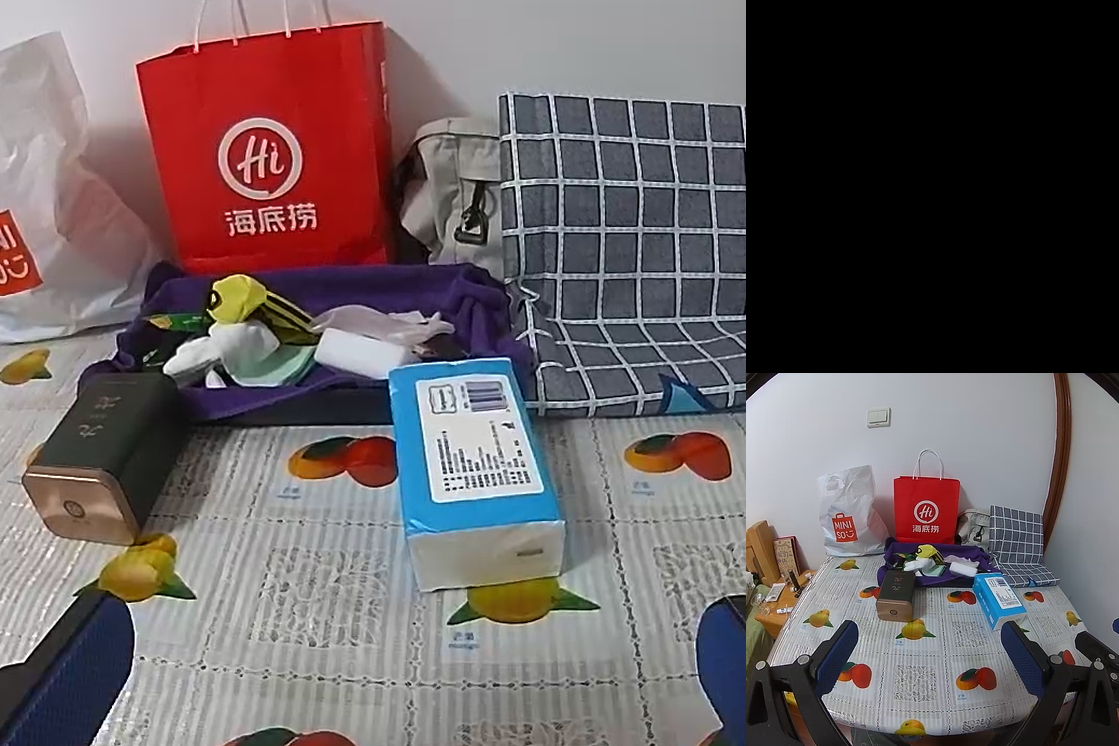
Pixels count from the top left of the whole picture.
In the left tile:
Estimate the real-world distance between the blue tissue pack @ (476, 472) and the checked cushion @ (651, 245). -> It comes to 0.325 metres.
Tell me if the blue tissue pack @ (476, 472) is beyond 0.2 metres from the camera. Answer yes or no. -> yes
I'd like the distance from the camera to point (341, 318). -> Its depth is about 0.573 metres.
Is the camera more than 0.3 metres away from the checked cushion @ (651, 245)? Answer yes or no. -> yes
Please compute the straight-line distance between point (476, 348) and point (530, 456). -> It's about 0.176 metres.
